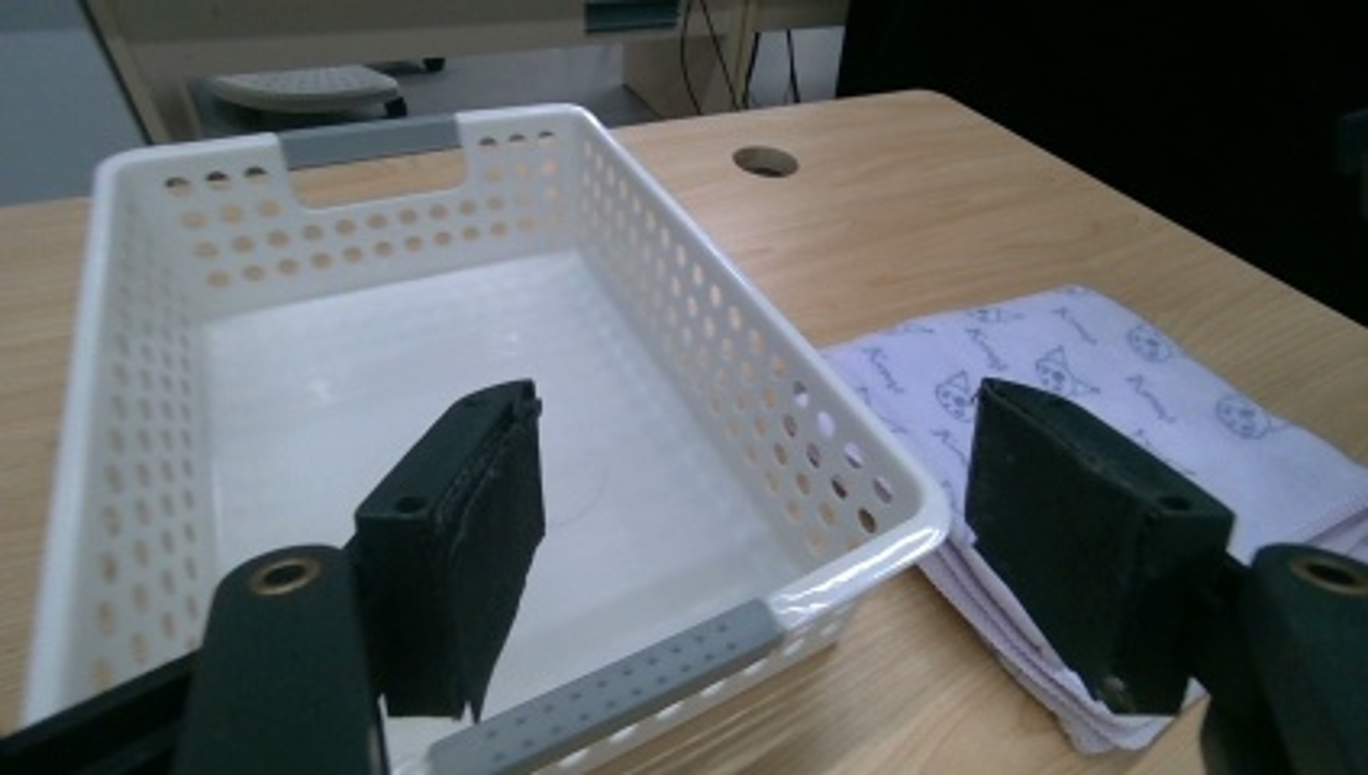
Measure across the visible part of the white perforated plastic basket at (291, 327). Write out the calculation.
Real size: about 23.9 cm
Edge pixels: (68, 391), (920, 470)
Size in pixels = sqrt((920 - 68)^2 + (470 - 391)^2) = 856 px
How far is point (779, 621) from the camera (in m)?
0.16
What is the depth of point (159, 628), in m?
0.19
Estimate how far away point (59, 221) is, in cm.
38.6
